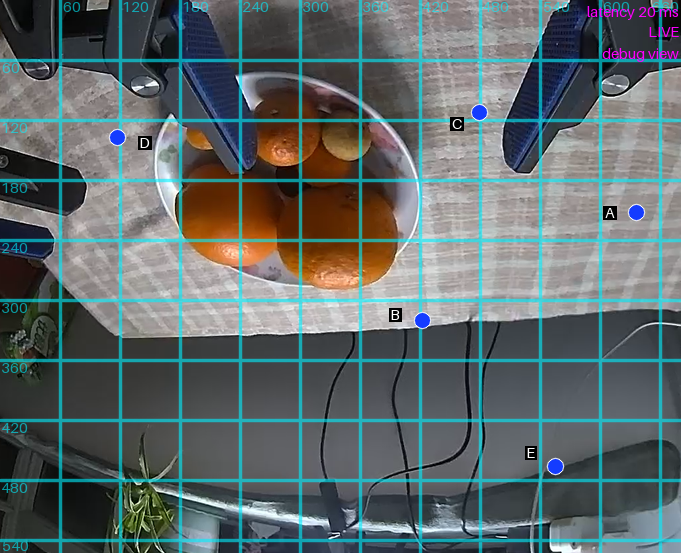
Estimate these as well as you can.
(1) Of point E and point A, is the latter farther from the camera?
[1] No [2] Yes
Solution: 1
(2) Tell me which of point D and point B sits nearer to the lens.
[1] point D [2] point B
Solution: 1
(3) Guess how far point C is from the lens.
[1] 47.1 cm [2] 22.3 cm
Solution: 2
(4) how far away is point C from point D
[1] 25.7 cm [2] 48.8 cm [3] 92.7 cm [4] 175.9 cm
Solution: 1
